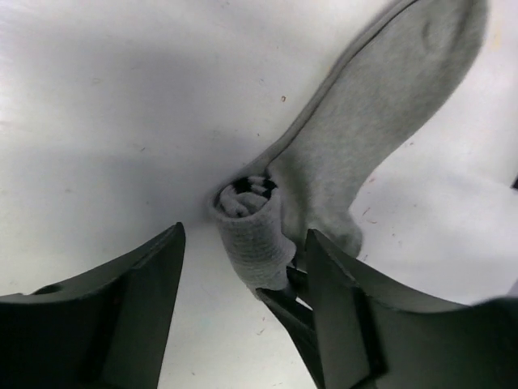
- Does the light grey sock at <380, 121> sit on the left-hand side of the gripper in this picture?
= nope
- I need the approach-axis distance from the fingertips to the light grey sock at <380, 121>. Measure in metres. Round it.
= 0.09
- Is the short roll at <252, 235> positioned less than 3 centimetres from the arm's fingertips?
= yep
